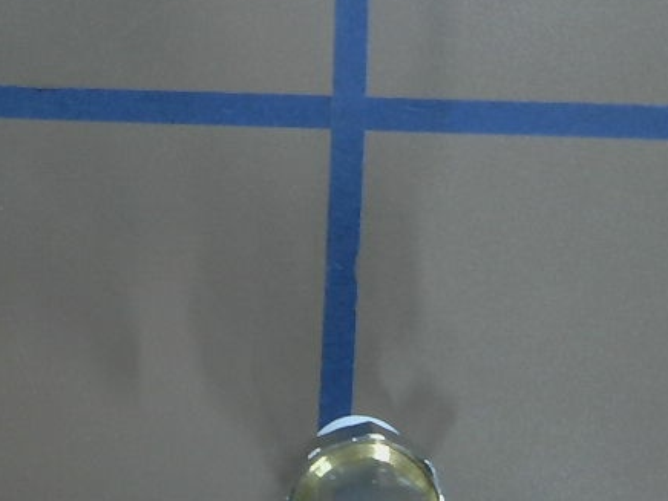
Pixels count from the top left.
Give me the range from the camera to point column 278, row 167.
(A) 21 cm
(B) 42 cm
A
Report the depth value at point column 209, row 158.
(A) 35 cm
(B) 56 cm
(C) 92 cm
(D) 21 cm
D
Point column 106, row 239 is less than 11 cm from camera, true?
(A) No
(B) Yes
A
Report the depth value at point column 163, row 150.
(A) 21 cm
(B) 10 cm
A
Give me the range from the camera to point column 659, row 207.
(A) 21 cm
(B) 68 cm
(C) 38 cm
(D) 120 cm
A
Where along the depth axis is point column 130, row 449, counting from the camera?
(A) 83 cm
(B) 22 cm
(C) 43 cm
B
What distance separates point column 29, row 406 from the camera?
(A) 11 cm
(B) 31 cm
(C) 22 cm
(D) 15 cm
C
